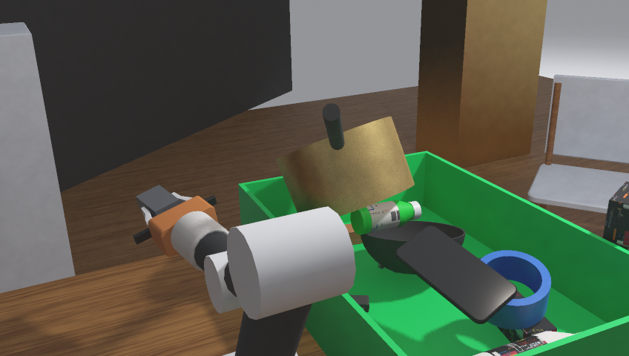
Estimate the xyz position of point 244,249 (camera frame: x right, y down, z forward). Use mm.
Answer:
(-47, 48, 415)

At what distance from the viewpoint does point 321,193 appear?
916 millimetres

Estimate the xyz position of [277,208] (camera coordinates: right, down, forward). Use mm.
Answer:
(-68, 57, 1134)

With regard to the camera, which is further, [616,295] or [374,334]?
[616,295]

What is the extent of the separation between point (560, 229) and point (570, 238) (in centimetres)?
2.1

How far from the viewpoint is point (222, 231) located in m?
0.752

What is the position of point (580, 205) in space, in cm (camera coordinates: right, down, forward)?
(98.9, 10.3, 228.2)

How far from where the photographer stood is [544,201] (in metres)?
2.336

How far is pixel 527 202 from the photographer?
99.1 cm

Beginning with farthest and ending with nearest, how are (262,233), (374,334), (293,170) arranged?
(293,170)
(374,334)
(262,233)

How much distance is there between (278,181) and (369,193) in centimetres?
25.8

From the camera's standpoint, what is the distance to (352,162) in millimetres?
902

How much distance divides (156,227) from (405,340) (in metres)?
0.371

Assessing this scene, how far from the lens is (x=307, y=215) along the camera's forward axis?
1.437ft

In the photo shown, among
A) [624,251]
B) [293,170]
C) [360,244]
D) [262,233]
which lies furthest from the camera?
[360,244]

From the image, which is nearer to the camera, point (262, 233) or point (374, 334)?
point (262, 233)

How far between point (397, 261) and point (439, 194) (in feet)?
1.029

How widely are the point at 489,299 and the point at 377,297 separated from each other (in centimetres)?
21.5

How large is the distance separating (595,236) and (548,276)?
12.5 centimetres

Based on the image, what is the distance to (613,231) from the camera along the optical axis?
0.865 meters

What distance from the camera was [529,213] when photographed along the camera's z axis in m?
0.988

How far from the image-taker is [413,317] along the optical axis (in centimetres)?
90.1
